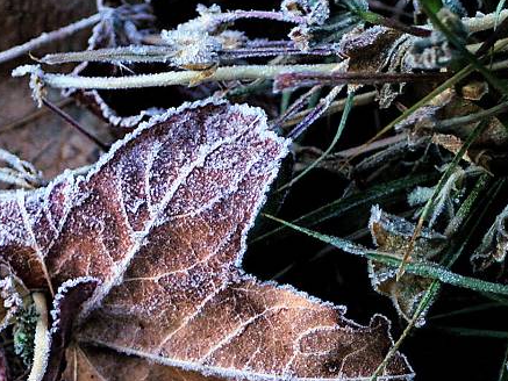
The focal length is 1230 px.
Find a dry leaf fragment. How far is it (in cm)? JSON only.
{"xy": [188, 289], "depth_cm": 19.8}
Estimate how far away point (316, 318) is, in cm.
19.3
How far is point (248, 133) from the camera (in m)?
0.194
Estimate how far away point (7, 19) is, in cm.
24.2
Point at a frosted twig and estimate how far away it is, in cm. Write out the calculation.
Location: (167, 77)
Edges: (14, 72), (335, 67)
Size in pixels = √((335 - 14)² + (72 - 67)²) = 321 px
Actual size ≈ 5.2 cm
Distance = focal length · actual size / size in pixels = 1230 · 5.2 / 321 = 19.9 cm
